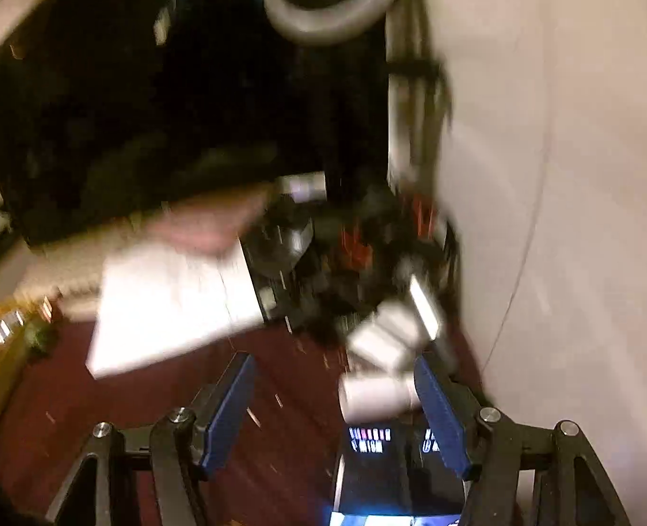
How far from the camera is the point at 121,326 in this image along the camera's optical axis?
0.239m

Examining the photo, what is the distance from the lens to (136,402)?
0.174m

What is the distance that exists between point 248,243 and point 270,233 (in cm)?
2.5

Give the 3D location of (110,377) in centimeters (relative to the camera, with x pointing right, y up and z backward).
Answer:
(-19.1, -9.8, -19.4)

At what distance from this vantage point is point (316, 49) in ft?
0.720

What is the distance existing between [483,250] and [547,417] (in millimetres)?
106

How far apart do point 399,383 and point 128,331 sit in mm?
248

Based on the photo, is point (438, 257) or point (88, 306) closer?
point (438, 257)

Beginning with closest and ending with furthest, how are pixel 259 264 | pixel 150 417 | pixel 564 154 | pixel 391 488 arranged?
pixel 564 154 < pixel 391 488 < pixel 150 417 < pixel 259 264

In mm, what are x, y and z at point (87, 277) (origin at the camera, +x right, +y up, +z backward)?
(-315, -14, -295)

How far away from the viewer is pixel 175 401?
0.568 feet

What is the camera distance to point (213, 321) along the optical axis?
231 millimetres

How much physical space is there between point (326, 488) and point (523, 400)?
0.119m

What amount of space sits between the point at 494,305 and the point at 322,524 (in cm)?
16.0

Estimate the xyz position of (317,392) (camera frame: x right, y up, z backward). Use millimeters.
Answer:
(-4, -82, -173)

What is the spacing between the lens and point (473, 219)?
17.0 cm

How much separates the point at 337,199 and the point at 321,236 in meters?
0.062

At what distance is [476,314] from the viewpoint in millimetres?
176

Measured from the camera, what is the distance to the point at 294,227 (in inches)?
10.75

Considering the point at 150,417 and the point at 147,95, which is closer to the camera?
the point at 150,417

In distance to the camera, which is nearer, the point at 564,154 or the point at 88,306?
the point at 564,154

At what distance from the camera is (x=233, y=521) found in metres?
0.106

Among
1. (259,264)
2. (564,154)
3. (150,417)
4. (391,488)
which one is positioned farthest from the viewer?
(259,264)
